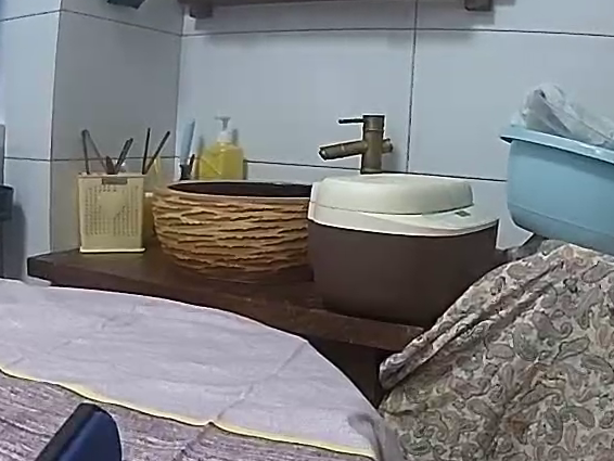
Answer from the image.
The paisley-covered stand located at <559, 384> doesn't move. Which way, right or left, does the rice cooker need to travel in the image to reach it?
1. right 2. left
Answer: 1
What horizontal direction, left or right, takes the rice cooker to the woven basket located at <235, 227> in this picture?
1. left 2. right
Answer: 1
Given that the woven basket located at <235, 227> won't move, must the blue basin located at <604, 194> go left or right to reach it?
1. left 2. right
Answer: 1
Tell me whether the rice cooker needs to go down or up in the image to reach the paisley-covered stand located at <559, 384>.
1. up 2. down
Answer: 2
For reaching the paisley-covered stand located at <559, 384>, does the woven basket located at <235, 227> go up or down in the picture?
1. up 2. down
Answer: 2
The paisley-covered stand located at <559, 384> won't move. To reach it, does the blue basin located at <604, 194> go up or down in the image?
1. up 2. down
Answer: 2
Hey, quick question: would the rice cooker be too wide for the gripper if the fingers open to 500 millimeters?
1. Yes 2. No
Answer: 2
